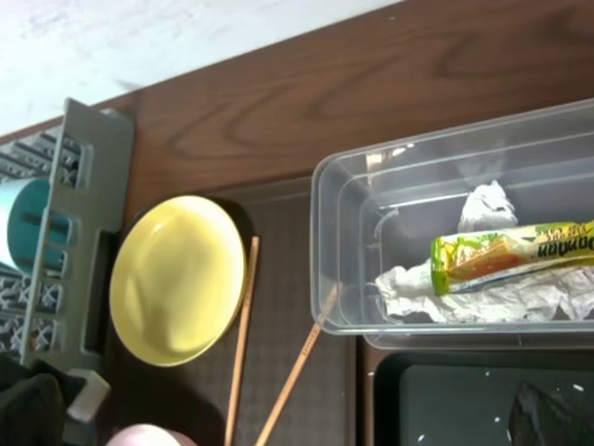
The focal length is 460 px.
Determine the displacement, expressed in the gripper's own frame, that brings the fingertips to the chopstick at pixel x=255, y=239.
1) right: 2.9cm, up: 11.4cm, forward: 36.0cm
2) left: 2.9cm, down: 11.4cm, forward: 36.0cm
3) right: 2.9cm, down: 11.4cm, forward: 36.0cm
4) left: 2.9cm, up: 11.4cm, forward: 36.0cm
2)
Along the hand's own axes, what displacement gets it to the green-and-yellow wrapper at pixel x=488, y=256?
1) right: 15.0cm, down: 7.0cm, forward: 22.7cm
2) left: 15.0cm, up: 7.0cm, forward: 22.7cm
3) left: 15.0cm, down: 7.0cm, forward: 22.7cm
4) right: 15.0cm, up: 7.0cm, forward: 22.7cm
1)
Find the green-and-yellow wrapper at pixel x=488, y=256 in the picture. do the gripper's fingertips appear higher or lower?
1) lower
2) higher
1)
